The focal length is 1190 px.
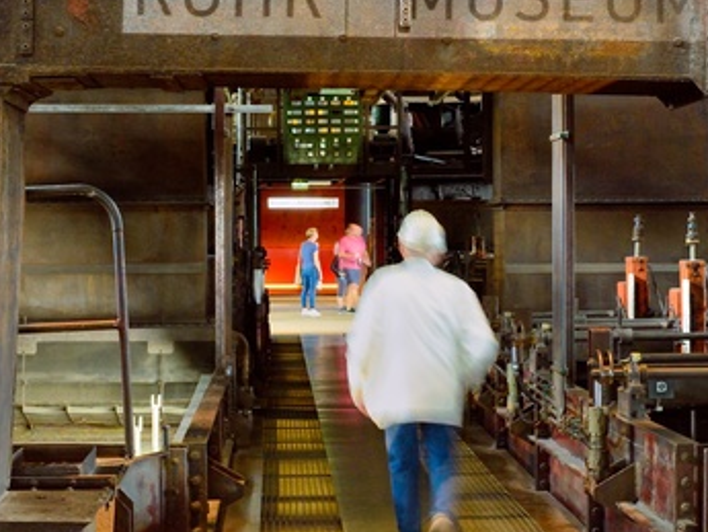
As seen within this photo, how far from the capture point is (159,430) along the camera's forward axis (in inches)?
385

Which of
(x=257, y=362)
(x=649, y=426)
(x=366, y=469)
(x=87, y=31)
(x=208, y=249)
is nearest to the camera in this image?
(x=87, y=31)

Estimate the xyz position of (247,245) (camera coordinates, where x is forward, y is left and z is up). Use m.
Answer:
(17.48, 1.56, 0.30)

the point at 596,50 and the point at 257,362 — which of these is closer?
the point at 596,50

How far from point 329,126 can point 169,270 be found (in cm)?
609

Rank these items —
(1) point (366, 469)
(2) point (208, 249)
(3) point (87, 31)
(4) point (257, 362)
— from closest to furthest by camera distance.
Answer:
(3) point (87, 31)
(1) point (366, 469)
(2) point (208, 249)
(4) point (257, 362)

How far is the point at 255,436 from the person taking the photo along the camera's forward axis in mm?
11745

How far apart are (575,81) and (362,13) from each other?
3.06 ft

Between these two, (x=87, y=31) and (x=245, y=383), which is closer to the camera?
(x=87, y=31)

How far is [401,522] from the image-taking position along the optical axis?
6.54m

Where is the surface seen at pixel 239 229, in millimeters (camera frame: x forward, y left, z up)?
(16820, 1620, 521)

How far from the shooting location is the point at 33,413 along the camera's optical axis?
1171 centimetres

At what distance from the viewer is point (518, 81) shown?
497 cm

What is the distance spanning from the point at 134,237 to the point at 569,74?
7.87m

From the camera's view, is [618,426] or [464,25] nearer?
[464,25]

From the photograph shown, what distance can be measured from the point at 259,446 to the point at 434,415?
572 cm

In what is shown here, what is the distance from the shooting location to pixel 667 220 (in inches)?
544

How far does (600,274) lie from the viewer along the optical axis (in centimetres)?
1400

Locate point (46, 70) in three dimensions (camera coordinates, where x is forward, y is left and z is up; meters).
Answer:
(4.65, 1.20, 0.76)

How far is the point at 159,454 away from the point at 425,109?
606 inches

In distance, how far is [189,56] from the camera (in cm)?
476

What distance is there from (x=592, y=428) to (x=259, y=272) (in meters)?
10.9

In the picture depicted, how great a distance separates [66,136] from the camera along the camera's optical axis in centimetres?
1201
